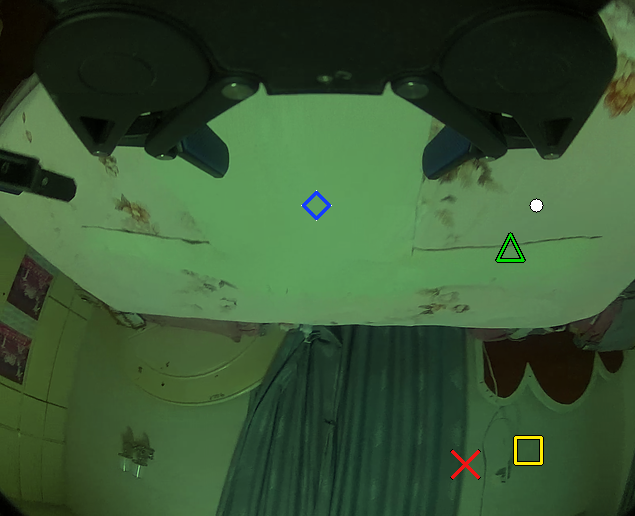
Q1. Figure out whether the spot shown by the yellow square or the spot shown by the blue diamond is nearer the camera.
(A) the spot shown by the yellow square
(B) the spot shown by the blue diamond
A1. B

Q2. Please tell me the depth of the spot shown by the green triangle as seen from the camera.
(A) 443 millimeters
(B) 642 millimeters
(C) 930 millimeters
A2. A

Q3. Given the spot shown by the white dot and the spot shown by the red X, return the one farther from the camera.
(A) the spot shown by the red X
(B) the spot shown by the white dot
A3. A

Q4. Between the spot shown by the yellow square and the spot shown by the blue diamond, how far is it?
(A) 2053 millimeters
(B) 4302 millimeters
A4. A

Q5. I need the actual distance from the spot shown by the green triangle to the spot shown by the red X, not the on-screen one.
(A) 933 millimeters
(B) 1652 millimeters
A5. B

